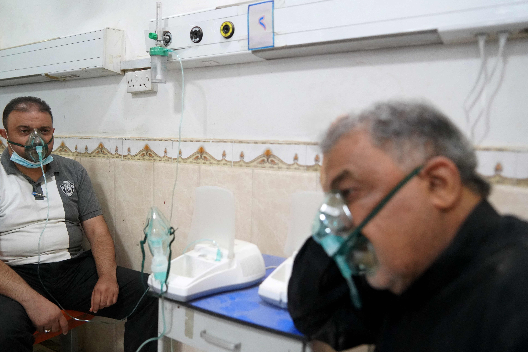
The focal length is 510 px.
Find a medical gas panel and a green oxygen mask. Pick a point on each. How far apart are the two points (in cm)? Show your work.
Medical gas panel: pixel (42, 62), depth ≈ 178.2 cm
Green oxygen mask: pixel (349, 237), depth ≈ 79.1 cm
Difference across the image ≈ 99.1 cm
Depth difference = 178.2 - 79.1 = 99.1 cm
Total distance = sqrt(difference across the image^2 + depth difference^2) = sqrt(99.1^2 + 99.1^2) = 140.1 cm
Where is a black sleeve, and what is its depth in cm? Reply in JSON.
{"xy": [332, 302], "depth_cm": 91.6}
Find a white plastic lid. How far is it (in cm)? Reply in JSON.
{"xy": [214, 217], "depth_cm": 127.8}
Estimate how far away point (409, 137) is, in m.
0.748
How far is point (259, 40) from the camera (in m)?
1.277
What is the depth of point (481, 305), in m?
0.688
